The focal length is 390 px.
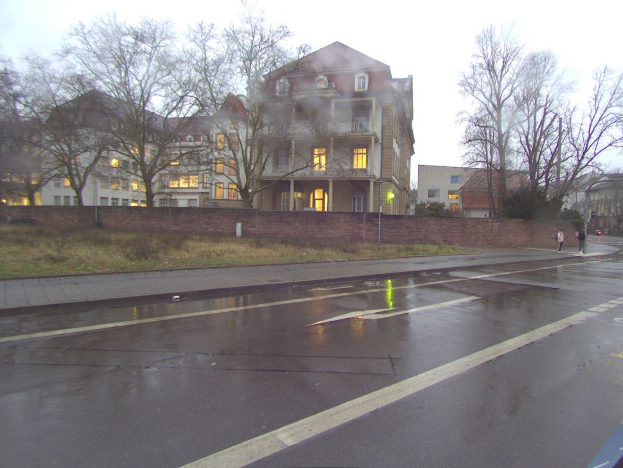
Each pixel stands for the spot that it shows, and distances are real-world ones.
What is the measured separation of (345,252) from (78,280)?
35.8 feet

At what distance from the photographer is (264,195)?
46.8 m

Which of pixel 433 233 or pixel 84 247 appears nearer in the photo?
pixel 84 247

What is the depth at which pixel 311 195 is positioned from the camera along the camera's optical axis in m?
46.3

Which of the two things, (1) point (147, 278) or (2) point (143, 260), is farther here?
(2) point (143, 260)

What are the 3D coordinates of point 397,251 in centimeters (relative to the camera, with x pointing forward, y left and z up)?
(1927, -432, -84)

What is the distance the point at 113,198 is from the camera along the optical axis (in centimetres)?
6818

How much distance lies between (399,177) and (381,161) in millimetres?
8611

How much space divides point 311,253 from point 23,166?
4302cm

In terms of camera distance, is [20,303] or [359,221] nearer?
[20,303]

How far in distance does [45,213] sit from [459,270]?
47.3 meters

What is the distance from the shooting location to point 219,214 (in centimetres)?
3431

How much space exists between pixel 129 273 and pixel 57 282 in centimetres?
167

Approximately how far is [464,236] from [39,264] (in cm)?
2788

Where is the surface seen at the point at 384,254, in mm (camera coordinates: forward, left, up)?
(17468, -3345, -875)

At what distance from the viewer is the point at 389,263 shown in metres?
14.7

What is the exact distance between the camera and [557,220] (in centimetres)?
3372

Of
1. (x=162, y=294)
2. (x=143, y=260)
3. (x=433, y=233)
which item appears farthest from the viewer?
(x=433, y=233)

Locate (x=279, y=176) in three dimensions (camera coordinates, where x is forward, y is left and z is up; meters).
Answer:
(42.94, 3.53, 6.19)

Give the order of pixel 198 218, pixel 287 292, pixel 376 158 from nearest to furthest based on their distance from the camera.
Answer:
pixel 287 292 → pixel 198 218 → pixel 376 158

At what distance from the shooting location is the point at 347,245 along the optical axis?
63.7 feet

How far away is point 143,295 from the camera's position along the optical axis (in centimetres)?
802

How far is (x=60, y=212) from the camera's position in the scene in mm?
43612
